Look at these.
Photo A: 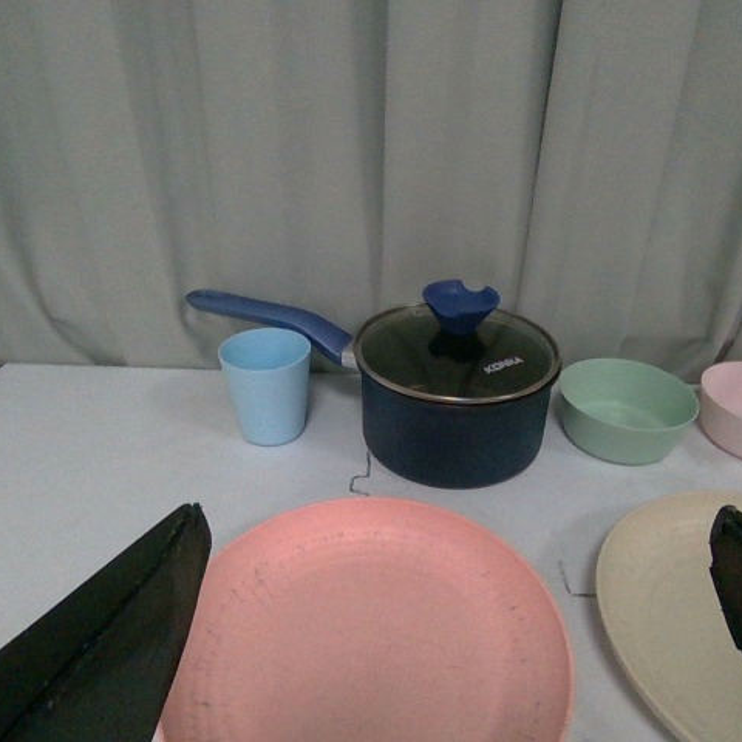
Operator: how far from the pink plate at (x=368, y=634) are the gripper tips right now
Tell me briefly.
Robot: 0.311 m.
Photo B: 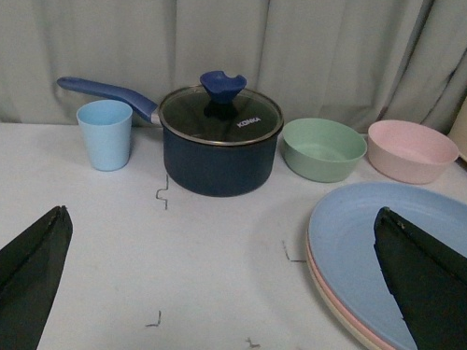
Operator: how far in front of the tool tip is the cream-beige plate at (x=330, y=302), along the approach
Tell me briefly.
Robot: I'd say 0.139 m.
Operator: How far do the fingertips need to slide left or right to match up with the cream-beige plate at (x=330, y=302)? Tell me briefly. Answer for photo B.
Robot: 0.129 m right or so.
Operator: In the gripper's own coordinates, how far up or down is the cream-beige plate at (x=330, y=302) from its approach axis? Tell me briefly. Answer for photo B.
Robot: It's 0.238 m down.
